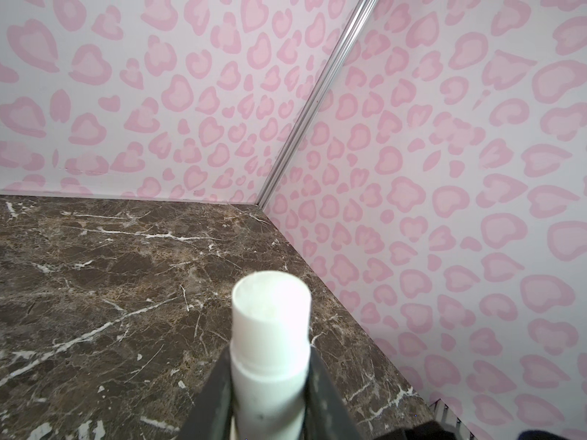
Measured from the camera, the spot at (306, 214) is 0.84 metres away.
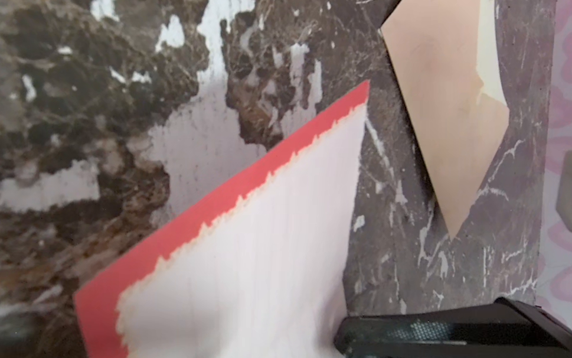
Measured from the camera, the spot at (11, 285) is 0.08 metres away.
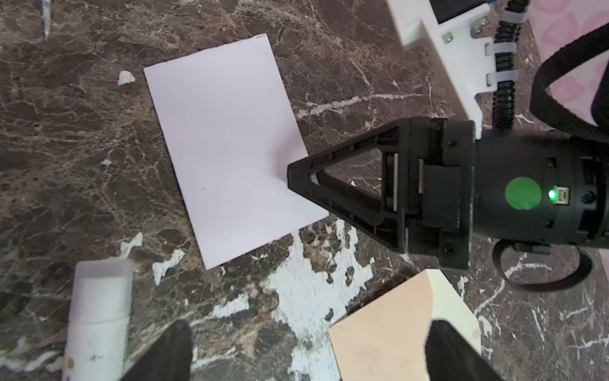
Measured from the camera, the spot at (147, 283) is 0.20 metres away.
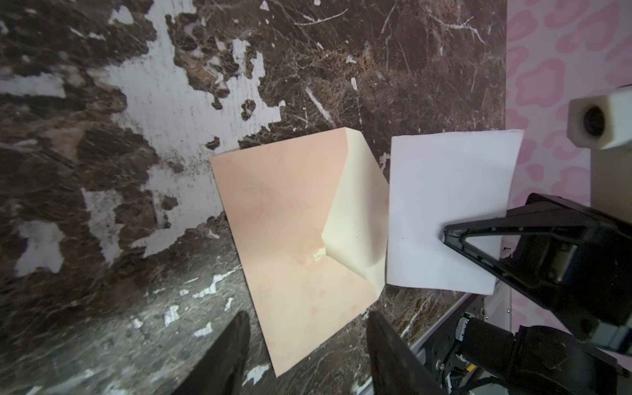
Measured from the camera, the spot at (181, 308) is 0.13 metres away.
